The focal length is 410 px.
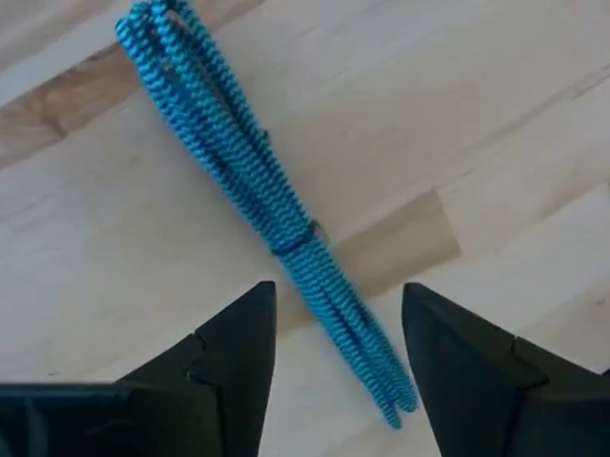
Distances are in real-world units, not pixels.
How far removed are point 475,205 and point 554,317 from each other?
0.255ft

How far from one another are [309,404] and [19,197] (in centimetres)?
13.4

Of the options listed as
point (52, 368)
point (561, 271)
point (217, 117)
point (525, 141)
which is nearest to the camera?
point (217, 117)

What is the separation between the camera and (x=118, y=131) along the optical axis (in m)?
0.13

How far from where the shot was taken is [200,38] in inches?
4.59

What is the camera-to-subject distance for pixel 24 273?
134 mm

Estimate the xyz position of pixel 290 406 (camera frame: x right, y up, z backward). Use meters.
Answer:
(-0.006, -0.076, -0.174)

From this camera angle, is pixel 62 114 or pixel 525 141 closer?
pixel 62 114

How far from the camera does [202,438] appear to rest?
0.05 meters

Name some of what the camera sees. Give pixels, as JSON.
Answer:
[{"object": "blue braided cable", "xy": [261, 205]}]

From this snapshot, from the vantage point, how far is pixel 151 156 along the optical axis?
13.4cm

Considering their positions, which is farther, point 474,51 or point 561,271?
point 561,271

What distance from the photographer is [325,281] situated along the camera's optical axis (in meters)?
0.14

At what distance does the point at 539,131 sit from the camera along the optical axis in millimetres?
167

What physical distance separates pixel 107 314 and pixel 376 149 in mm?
113

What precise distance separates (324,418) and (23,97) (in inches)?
6.48

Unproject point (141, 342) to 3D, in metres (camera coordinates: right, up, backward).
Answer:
(-0.060, -0.042, -0.150)

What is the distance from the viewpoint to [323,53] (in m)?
0.14
